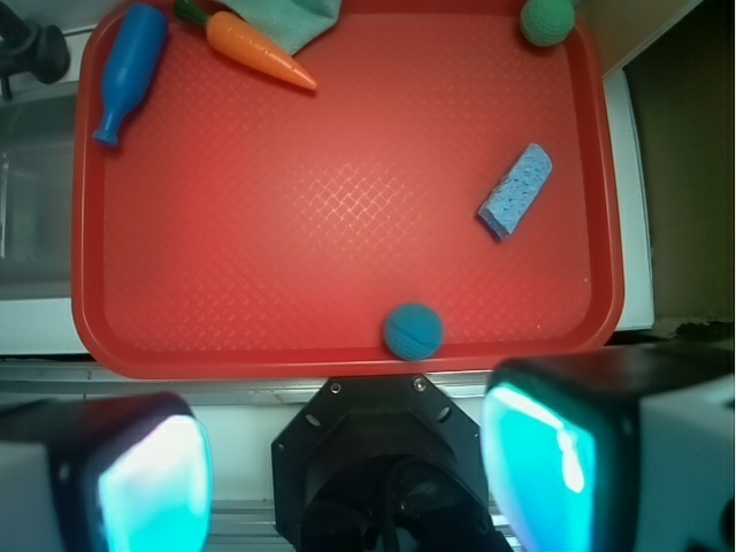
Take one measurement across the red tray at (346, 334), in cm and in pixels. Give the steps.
True size ≈ 40.8 cm
Edges: (74, 189), (614, 189)
Size in the image = 614 - 74 = 540 px
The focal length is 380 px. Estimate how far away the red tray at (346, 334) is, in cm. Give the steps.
Depth = focal length * true size / size in the image = 380 * 40.8 / 540 = 28.7 cm
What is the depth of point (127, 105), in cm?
26.8
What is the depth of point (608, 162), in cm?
28.0
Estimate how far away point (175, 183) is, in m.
0.28
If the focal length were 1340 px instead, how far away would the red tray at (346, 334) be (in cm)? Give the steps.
Depth = focal length * true size / size in the image = 1340 * 40.8 / 540 = 101.2 cm
